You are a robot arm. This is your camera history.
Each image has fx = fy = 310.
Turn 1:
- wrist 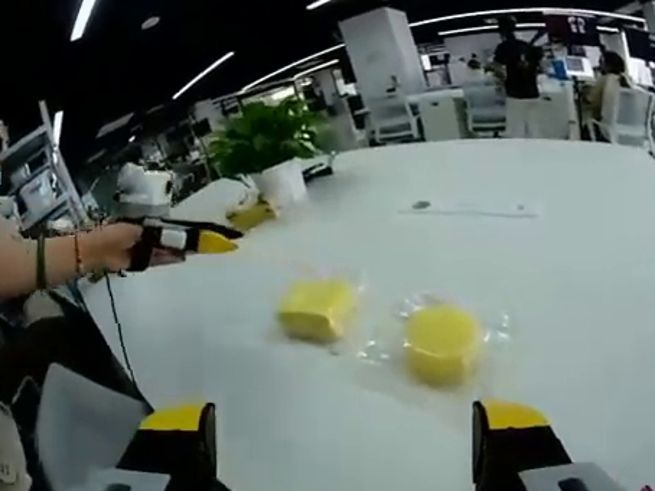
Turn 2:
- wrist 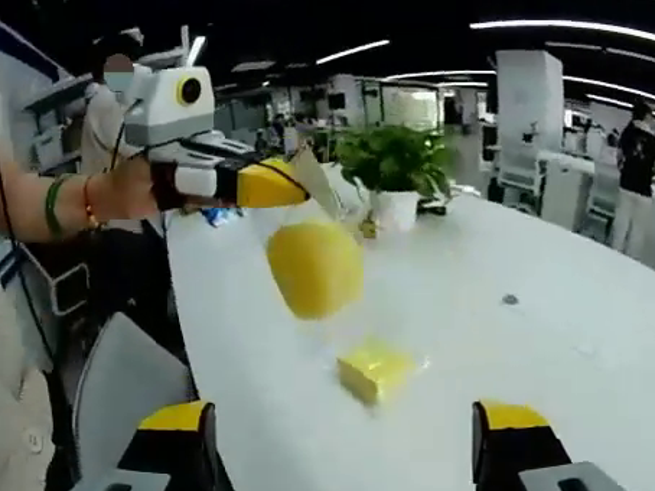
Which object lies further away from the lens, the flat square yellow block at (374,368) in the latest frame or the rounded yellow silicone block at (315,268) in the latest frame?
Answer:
Looks like the flat square yellow block.
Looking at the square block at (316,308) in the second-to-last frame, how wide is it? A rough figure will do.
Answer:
I'd put it at 96 mm.
